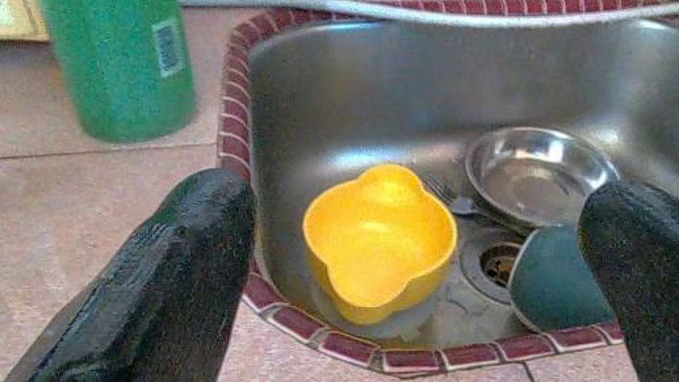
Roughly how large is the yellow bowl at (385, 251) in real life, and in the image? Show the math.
True size ≈ 10.8 cm
Edge pixels: (350, 181), (415, 311)
Size in the image = sqrt((415 - 350)^2 + (311 - 181)^2) = 145 px
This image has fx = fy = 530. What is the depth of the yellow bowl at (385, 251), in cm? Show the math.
Depth = focal length * true size / size in the image = 530 * 10.8 / 145 = 39.5 cm
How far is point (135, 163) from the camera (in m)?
0.25
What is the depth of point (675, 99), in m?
0.48
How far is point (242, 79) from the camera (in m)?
0.33
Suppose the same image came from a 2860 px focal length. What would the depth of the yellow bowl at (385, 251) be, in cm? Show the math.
Depth = focal length * true size / size in the image = 2860 * 10.8 / 145 = 213.0 cm
